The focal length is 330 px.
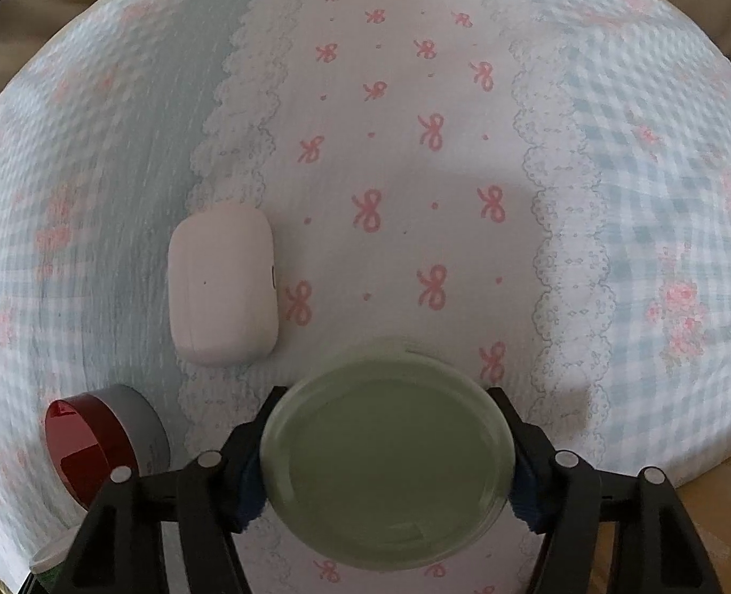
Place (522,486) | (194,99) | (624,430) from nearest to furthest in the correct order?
1. (522,486)
2. (624,430)
3. (194,99)

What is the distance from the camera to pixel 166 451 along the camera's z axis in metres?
0.114

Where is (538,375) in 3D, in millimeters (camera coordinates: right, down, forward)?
(65, 30, 110)

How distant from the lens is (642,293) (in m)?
0.107

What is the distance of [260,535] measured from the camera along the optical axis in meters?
0.113

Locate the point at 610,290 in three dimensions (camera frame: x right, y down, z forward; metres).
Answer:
(0.101, -0.004, 0.109)

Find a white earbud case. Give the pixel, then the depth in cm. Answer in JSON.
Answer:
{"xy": [222, 286], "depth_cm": 11.1}

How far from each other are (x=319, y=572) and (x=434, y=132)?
0.653ft

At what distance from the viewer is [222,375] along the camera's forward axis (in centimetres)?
11.9

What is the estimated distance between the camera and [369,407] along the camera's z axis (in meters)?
0.078

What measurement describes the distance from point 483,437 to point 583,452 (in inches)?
3.12

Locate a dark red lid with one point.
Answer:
(102, 441)

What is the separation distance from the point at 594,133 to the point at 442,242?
3.94 inches

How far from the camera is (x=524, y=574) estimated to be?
0.107 meters

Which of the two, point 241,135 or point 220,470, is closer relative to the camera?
point 220,470

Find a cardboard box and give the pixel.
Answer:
(705, 521)

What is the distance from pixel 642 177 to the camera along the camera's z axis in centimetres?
11.1

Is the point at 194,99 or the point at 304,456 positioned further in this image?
the point at 194,99

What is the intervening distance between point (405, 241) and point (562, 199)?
2.73 inches

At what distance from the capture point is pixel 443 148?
118 mm

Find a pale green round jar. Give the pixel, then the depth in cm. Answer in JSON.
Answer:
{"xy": [388, 457], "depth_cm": 7.8}
